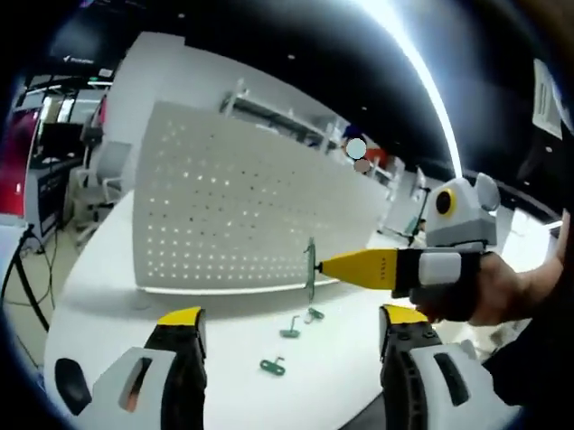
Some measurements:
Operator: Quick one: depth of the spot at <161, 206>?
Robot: 28.1 cm
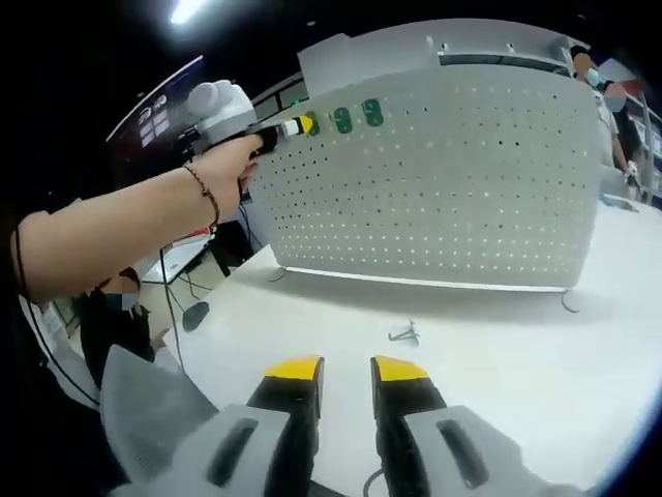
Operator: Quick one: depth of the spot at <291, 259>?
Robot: 55.2 cm
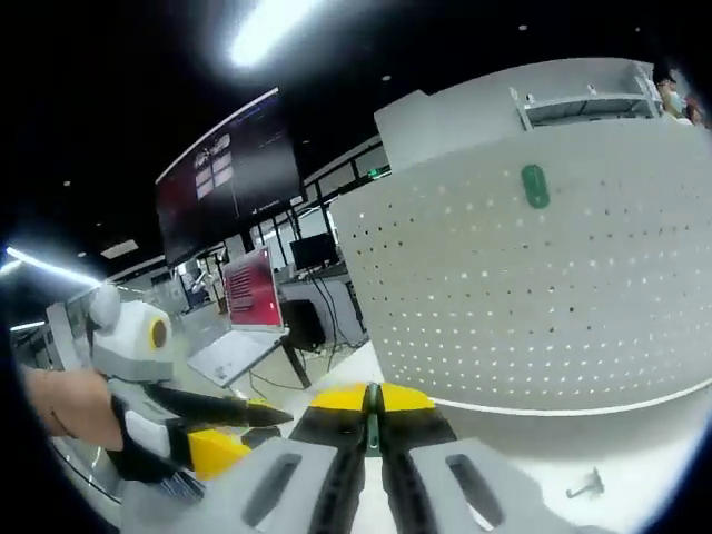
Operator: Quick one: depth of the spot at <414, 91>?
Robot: 218.7 cm
